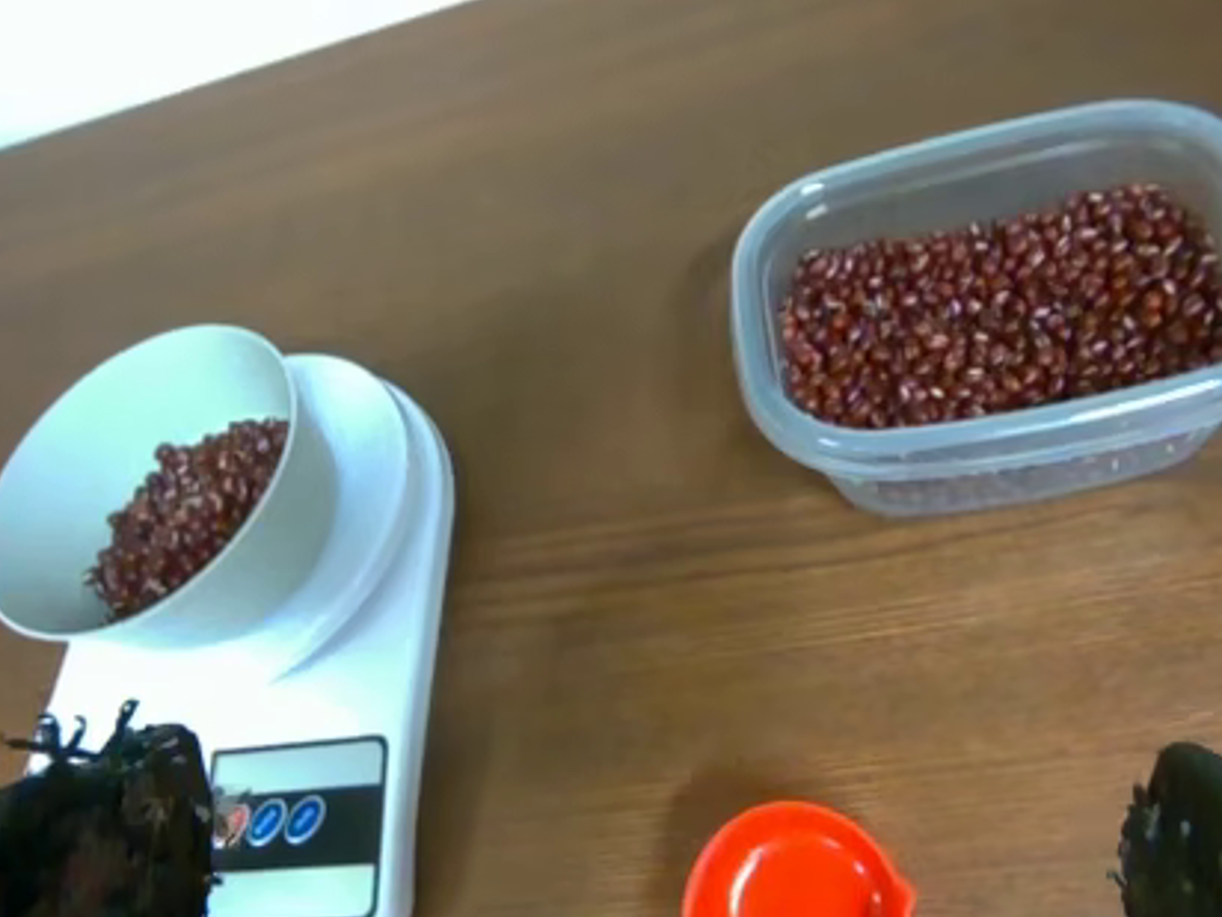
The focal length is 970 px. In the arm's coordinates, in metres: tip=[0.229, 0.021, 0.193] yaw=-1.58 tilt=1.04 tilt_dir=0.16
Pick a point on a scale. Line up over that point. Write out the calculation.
Scale: at (384, 541)
Where the gripper would land: below the picture
Offset right in the picture ~ -0.157 m
Offset up in the picture ~ 0.132 m
Picture right, in the arm's axes = (cos(yaw), sin(yaw)) = (cos(-1.58), sin(-1.58)) = (-0.009, -1.000)
Picture up, in the arm's axes = (-sin(yaw), cos(yaw)) = (1.000, -0.009)
Move = offset right * picture right + offset up * picture up = -0.157 * (-0.009, -1.000) + 0.132 * (1.000, -0.009) = (0.133, 0.156) m
Goal = tip + move = (0.229, 0.021) + (0.133, 0.156) = (0.362, 0.177) m
Length of the move = sqrt(0.133**2 + 0.156**2) = 0.205 m
Lined up already (within 0.02 m)? 0.205 >= 0.02, so no
